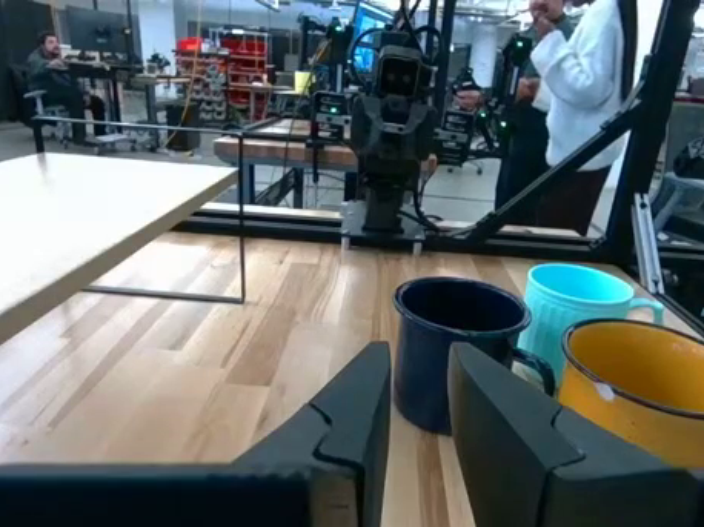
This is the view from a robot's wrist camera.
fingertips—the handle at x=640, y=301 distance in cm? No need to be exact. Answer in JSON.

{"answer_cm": 39}

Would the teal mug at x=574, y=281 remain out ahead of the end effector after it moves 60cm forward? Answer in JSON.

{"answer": false}

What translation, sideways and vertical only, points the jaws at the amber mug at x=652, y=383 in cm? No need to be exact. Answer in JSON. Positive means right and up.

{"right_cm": 18, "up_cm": -13}

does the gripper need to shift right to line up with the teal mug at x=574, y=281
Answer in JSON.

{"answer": true}

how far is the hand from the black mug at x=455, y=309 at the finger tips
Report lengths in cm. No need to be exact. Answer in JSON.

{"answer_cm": 33}

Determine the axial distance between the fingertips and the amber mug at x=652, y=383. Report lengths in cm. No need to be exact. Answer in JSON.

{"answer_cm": 20}

